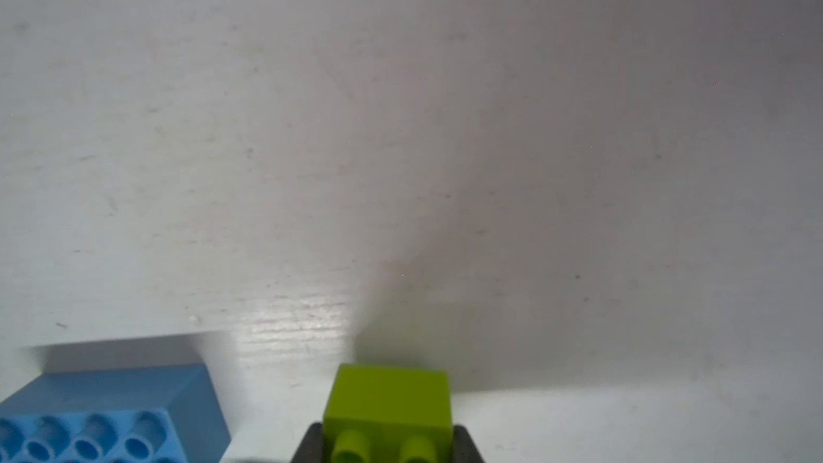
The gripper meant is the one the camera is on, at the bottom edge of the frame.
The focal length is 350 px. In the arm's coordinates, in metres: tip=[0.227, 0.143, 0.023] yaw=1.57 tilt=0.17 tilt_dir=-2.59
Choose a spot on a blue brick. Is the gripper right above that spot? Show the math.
Blue brick: at (107, 438)
Where the gripper would land: (383, 446)
Error right in the image ≈ -0.078 m
Error up in the image ≈ -0.001 m
Image right, in the arm's axes = (cos(yaw), sin(yaw)) = (cos(1.57), sin(1.57)) = (0.001, 1.000)
Image up, in the arm's axes = (-sin(yaw), cos(yaw)) = (-1.000, 0.001)
Move = error right × image right + error up × image up = -0.078 × (0.001, 1.000) + (-0.001) × (-1.000, 0.001) = (0.001, -0.078) m
Target = tip + move = (0.227, 0.143) + (0.001, -0.078) = (0.228, 0.065) m
Length of the move = √(0.001² + (-0.078)²) = 0.078 m
Lined up (within 0.02 m)? 0.078 ≥ 0.02, so no
